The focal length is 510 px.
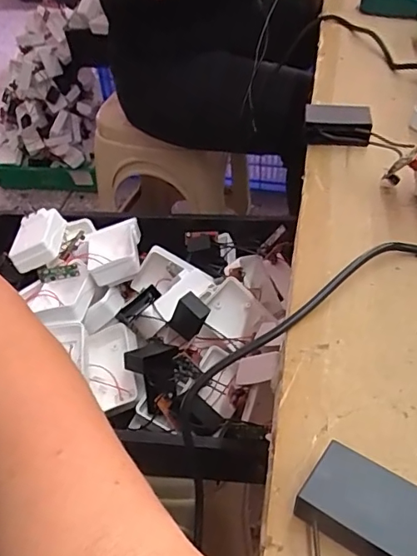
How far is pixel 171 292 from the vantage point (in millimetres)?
566

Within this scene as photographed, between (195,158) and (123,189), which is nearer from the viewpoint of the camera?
(195,158)

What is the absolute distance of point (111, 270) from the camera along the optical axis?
56.8cm

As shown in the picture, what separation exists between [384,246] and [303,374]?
0.098 metres

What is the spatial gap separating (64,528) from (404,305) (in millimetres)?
203

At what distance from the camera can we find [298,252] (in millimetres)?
306

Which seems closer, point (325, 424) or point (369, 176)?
point (325, 424)

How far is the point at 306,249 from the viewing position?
0.307 metres

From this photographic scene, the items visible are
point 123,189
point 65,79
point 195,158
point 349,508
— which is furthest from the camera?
point 65,79

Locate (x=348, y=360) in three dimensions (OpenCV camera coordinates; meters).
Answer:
(0.069, 0.041, 0.243)

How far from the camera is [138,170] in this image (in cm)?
112.5

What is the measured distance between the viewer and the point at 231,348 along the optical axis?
1.659 ft

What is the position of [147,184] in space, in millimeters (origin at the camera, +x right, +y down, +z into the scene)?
(-168, -257, 1450)

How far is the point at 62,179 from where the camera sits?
1779 millimetres

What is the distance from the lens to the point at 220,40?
87.4cm

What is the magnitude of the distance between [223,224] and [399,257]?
0.416m

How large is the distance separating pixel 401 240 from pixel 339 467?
157mm

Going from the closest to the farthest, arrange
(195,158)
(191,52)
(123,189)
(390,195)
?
1. (390,195)
2. (191,52)
3. (195,158)
4. (123,189)

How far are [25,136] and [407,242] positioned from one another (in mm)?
1683

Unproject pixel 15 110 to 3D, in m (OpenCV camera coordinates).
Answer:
(-0.641, -0.551, 1.755)

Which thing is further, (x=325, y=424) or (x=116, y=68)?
(x=116, y=68)

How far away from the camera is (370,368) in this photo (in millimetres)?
239

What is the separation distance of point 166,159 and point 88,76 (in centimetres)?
82.4
